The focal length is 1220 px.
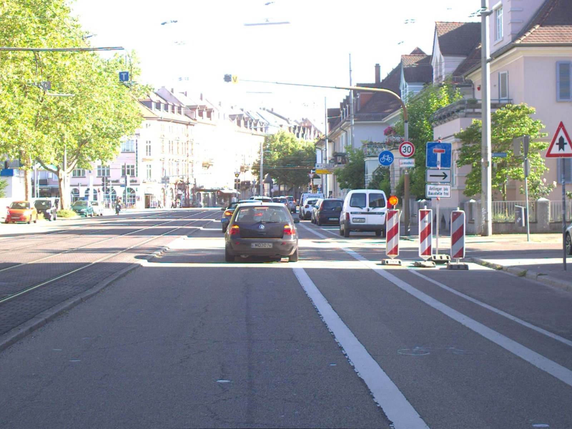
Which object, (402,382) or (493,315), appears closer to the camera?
(402,382)

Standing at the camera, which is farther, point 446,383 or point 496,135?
point 496,135

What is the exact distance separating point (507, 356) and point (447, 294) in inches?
308

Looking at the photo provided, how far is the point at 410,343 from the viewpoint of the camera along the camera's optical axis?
13.0m

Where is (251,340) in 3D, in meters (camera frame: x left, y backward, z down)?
(0.37, -13.08, 1.34)

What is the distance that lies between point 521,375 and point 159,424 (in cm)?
384

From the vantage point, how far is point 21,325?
13623 mm

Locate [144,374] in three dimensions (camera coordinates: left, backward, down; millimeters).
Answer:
(1223, -10550, 1368)

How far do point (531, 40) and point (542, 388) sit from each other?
123 ft

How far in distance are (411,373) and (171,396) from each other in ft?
7.66

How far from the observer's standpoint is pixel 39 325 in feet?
45.1

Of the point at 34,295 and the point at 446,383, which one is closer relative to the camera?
the point at 446,383

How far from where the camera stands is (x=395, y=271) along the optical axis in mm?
25785

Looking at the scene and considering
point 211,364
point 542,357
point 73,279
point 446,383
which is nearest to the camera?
point 446,383

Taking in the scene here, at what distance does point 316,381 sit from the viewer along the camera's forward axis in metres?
10.2

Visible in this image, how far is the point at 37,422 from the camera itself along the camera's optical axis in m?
8.30

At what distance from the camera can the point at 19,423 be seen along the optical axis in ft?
27.1

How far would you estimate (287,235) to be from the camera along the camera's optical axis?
27672mm

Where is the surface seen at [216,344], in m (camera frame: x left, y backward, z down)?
(0.72, -12.76, 1.35)

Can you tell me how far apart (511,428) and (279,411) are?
163 centimetres

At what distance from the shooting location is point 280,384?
9973 mm

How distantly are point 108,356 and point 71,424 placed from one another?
339 cm

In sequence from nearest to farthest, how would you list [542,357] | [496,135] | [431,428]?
1. [431,428]
2. [542,357]
3. [496,135]
